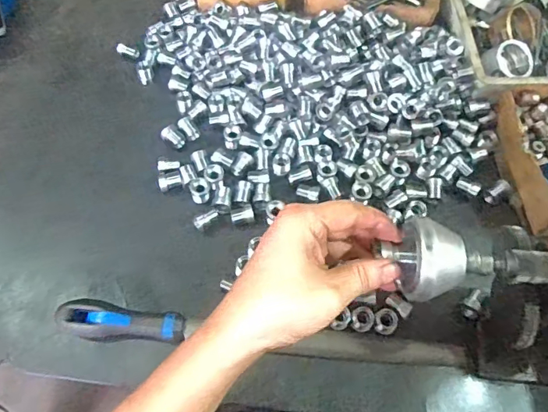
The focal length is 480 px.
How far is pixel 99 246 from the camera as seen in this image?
47.8cm

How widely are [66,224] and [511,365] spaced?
44.4 centimetres

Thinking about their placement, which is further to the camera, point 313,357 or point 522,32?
point 522,32

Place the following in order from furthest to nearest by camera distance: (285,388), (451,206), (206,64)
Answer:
(206,64), (451,206), (285,388)

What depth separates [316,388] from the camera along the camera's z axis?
43.5 centimetres

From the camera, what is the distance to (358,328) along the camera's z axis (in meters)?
0.45

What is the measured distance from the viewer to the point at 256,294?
0.929 feet

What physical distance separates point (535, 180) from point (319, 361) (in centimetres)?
28.0

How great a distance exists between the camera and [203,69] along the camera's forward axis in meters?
0.57

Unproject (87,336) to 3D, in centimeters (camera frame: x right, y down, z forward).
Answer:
(-16.9, 11.7, 43.6)

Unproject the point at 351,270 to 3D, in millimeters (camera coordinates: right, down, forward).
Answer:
(47, 38, 297)

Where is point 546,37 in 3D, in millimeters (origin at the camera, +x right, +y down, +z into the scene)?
(340, -212, 600)

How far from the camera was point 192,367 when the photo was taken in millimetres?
281

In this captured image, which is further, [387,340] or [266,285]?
[387,340]

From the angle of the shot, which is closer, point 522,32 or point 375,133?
point 375,133

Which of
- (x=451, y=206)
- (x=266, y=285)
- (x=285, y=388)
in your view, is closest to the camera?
(x=266, y=285)

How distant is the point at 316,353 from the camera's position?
44.5 centimetres

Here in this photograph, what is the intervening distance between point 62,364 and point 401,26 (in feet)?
1.74

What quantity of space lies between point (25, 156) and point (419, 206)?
1.437 feet

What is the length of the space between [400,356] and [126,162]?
1.135 feet

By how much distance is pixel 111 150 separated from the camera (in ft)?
1.78

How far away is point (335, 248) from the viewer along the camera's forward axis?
1.074 feet

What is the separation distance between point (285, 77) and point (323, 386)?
0.32m
